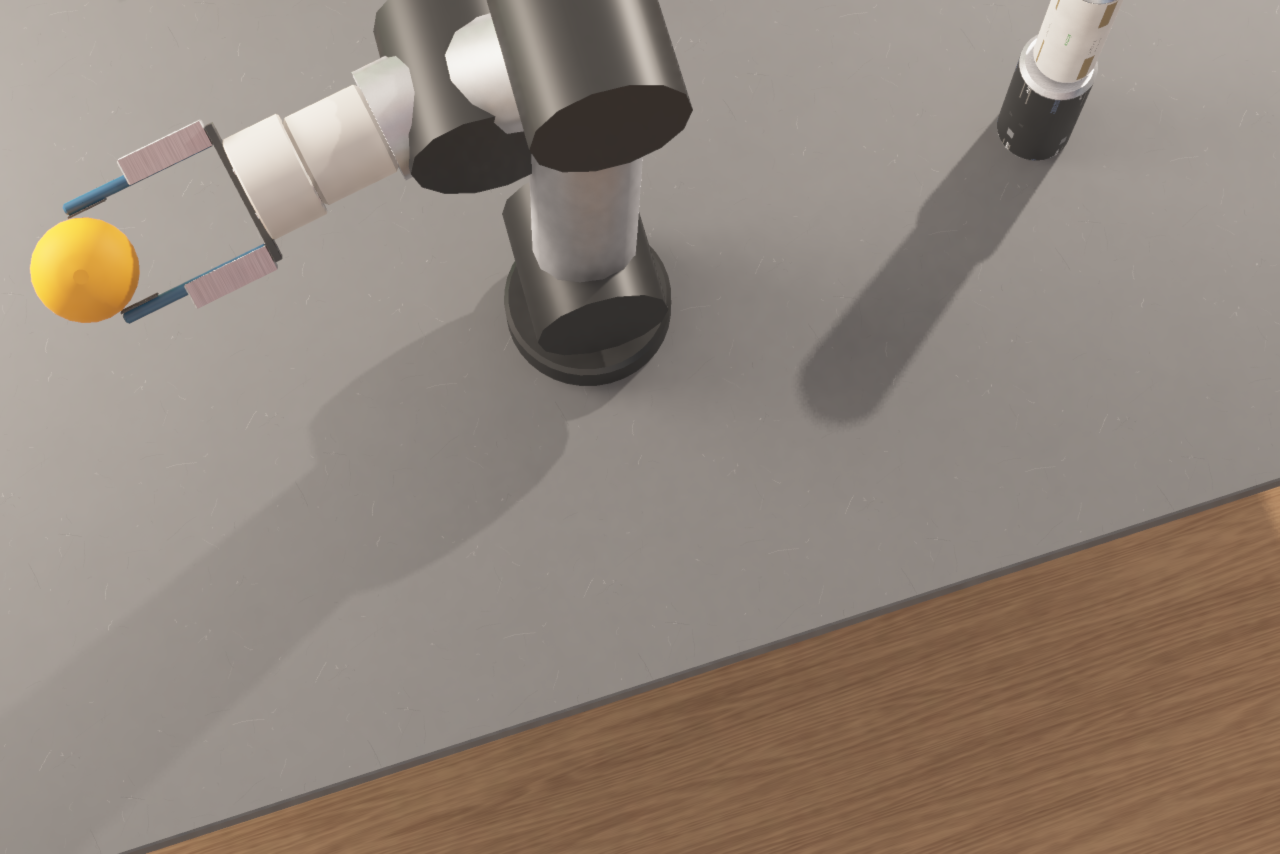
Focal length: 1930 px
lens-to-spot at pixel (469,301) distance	1.69m
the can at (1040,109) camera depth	1.64m
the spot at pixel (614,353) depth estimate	1.64m
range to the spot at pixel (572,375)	1.64m
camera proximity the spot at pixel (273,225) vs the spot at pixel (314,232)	the spot at pixel (273,225)
